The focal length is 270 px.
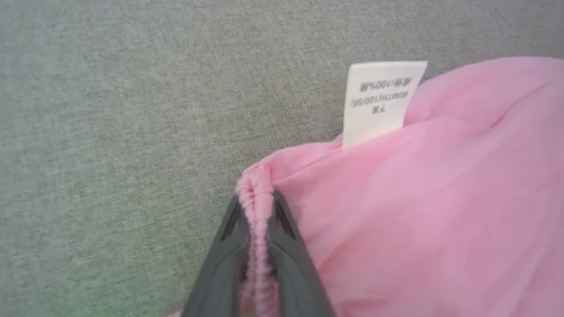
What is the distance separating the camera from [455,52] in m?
0.162

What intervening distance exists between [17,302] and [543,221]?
19.5cm

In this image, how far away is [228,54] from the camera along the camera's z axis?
0.410 feet

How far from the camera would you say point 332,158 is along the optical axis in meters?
0.106

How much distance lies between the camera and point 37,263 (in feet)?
0.262

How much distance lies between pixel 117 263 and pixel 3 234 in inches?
1.52

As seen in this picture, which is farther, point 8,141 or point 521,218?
point 521,218

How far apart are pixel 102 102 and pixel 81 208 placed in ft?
0.138

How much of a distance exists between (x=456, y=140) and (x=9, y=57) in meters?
0.190

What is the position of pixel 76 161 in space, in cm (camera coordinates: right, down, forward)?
(-7.4, 0.1, 9.3)

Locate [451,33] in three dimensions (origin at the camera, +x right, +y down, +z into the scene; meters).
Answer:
(0.104, -0.077, 0.169)

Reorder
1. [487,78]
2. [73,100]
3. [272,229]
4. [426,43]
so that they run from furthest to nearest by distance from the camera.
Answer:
[426,43] > [487,78] > [73,100] > [272,229]

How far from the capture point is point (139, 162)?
98mm

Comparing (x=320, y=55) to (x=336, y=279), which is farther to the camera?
(x=320, y=55)

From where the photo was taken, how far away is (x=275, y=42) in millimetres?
134

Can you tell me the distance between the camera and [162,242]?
9.0 cm

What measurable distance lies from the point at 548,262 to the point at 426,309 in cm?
6.0

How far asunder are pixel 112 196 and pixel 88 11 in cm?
9.2

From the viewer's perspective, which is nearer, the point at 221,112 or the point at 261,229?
the point at 261,229

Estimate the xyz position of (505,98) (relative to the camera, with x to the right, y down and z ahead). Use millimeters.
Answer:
(107, -29, 133)

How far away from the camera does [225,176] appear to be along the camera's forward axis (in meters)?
0.103

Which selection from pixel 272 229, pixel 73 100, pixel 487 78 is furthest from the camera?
pixel 487 78

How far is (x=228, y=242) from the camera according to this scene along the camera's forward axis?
7.4cm
